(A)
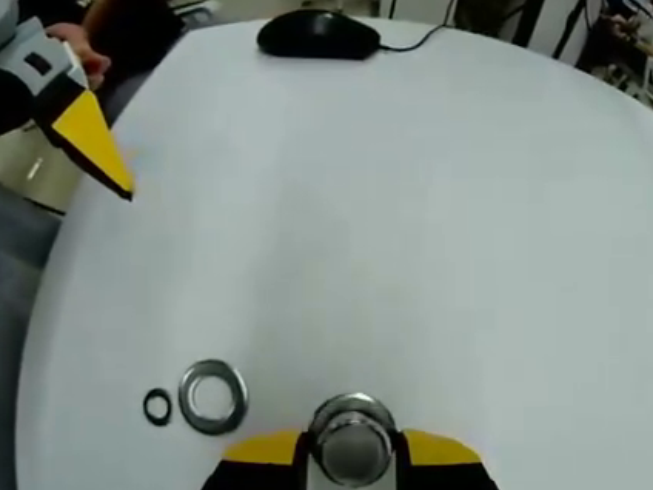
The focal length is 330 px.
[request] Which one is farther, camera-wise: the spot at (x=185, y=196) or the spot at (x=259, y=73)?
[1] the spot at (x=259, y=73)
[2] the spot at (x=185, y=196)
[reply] 1
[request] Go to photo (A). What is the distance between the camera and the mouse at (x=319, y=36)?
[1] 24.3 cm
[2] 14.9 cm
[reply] 1
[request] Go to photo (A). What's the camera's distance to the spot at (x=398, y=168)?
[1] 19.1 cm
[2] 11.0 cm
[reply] 1
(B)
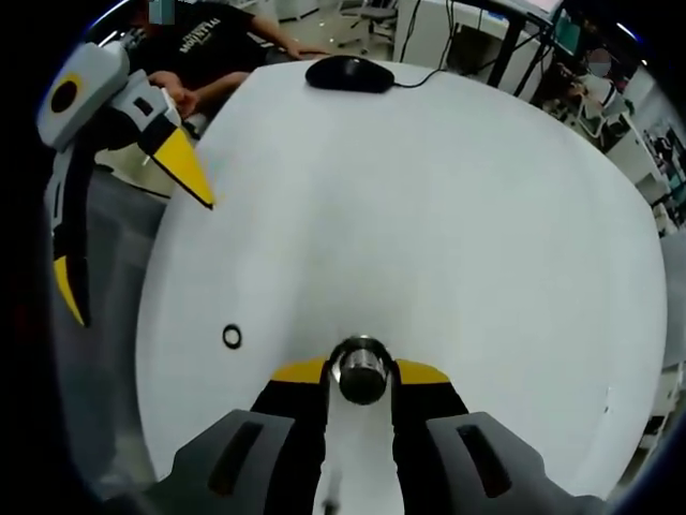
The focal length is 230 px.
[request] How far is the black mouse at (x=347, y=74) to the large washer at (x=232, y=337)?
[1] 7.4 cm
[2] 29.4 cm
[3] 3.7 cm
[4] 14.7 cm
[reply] 2
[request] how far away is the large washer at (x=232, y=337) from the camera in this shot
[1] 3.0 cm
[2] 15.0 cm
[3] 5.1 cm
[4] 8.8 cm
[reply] 2
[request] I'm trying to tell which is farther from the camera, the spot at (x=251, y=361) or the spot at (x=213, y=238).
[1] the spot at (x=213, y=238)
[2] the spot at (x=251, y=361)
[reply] 1
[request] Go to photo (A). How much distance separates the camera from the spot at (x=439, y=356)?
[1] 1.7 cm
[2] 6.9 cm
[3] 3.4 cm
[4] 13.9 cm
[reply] 4
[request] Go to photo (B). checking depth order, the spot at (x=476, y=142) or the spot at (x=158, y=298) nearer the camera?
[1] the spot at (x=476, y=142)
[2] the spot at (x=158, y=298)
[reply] 2
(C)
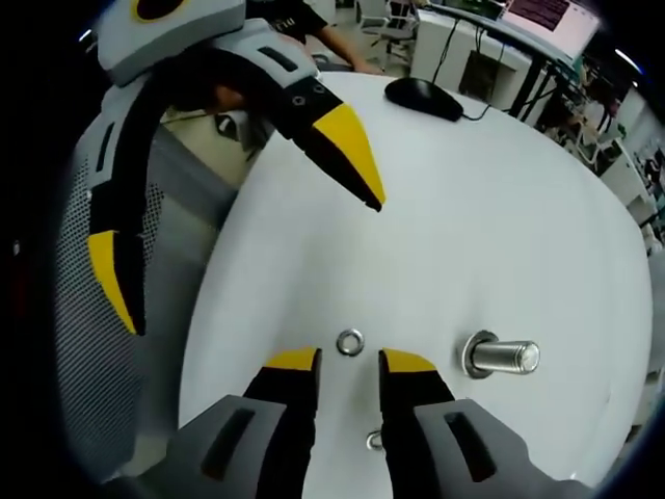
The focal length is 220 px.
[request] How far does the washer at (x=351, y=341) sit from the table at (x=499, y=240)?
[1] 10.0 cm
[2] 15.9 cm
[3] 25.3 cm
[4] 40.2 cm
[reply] 2
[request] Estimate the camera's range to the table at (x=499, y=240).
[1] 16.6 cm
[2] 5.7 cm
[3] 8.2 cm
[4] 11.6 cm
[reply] 1
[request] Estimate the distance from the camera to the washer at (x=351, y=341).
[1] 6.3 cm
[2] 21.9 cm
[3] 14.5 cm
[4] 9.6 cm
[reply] 3
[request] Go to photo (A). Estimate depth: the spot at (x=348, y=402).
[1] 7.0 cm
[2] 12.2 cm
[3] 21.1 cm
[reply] 2
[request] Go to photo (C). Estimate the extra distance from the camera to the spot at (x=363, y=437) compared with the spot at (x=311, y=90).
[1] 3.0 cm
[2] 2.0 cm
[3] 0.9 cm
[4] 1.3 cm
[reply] 1
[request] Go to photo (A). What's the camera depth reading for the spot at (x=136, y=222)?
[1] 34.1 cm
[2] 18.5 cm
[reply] 2
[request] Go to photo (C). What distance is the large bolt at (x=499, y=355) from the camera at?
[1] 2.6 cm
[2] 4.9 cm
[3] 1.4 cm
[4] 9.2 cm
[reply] 4
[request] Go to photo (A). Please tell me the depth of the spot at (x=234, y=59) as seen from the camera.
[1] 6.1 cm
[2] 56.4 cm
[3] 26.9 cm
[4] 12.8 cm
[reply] 3
